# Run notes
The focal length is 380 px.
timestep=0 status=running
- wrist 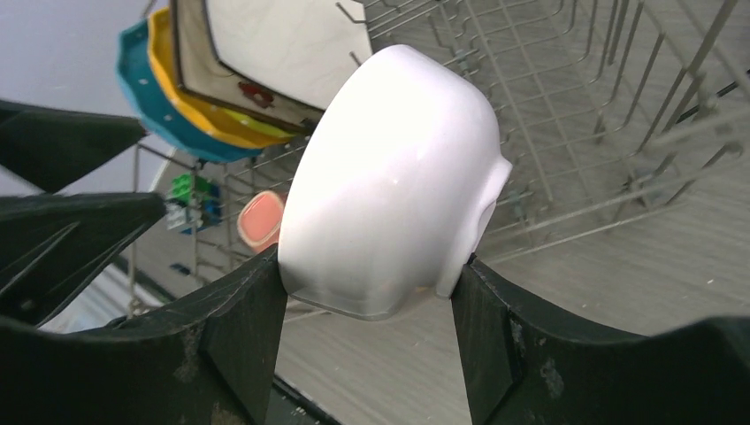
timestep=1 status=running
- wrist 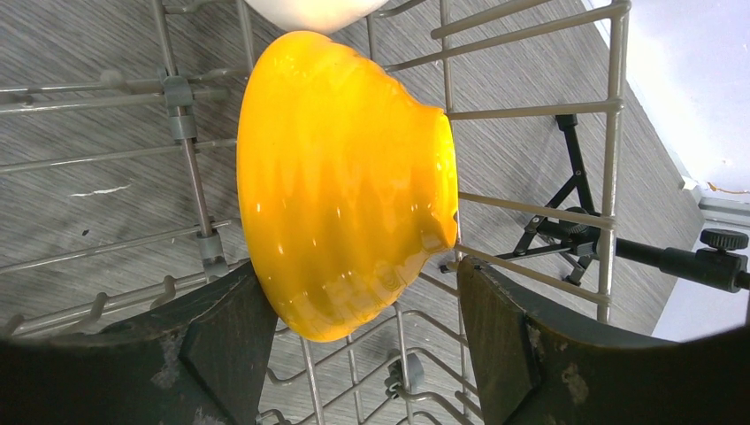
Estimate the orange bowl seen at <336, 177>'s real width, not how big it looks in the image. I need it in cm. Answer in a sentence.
The orange bowl seen at <336, 177> is approximately 6.3 centimeters in width.
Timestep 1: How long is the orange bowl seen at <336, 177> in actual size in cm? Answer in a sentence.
In real life, the orange bowl seen at <336, 177> is about 9.0 centimeters long.
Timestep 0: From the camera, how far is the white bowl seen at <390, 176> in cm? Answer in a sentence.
The depth of the white bowl seen at <390, 176> is 10.9 centimeters.
